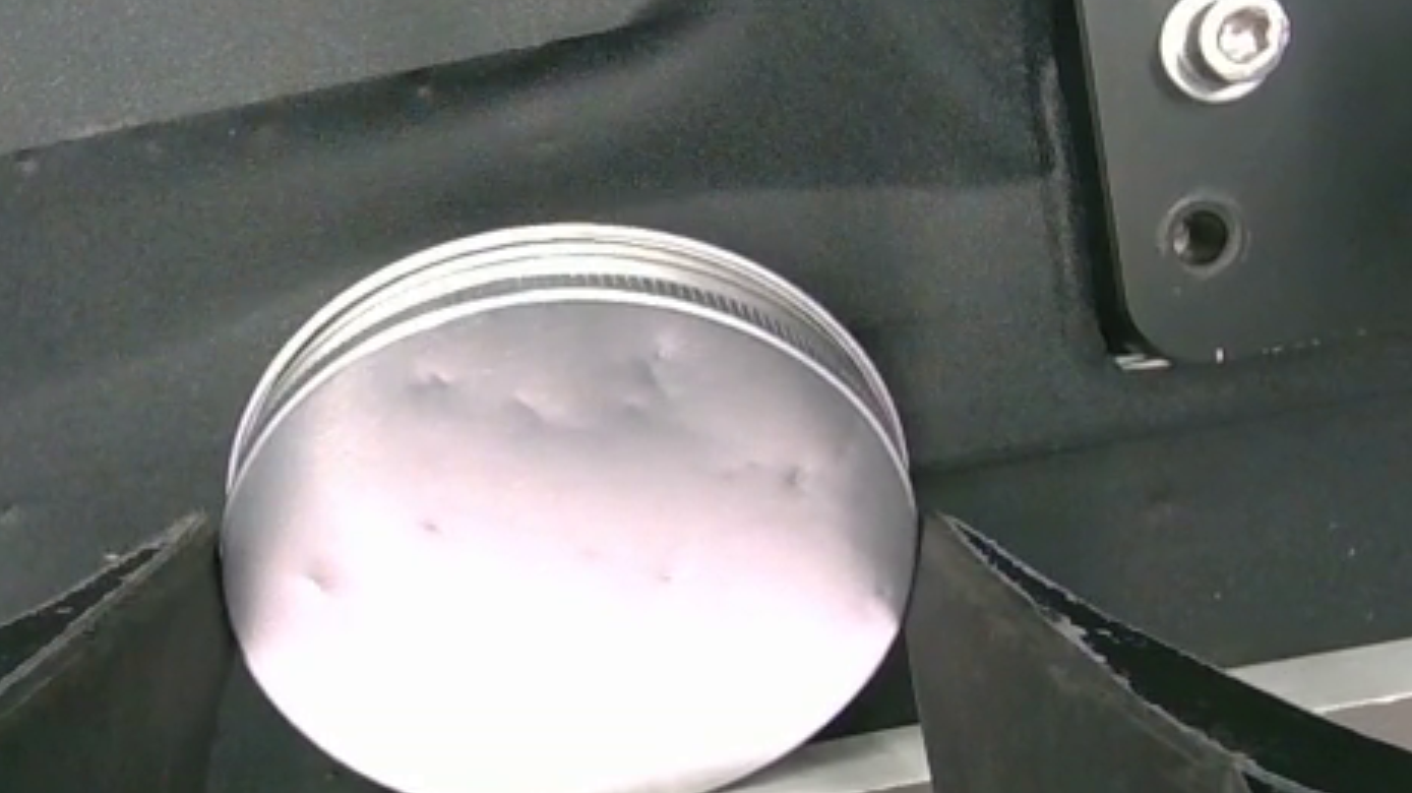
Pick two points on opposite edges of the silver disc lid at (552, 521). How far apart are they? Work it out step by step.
Real size ≈ 7.8 cm
Edge pixels: (227, 521), (913, 521)
Size in pixels = 913 - 227 = 686 px
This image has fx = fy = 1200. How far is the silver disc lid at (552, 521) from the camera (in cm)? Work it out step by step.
Depth = focal length × real size / size in pixels = 1200 × 7.8 / 686 = 13.6 cm
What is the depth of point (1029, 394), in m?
0.15
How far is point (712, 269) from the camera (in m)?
0.13
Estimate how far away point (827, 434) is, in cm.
13.2
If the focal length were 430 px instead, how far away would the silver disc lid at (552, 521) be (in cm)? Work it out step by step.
Depth = focal length × real size / size in pixels = 430 × 7.8 / 686 = 4.9 cm
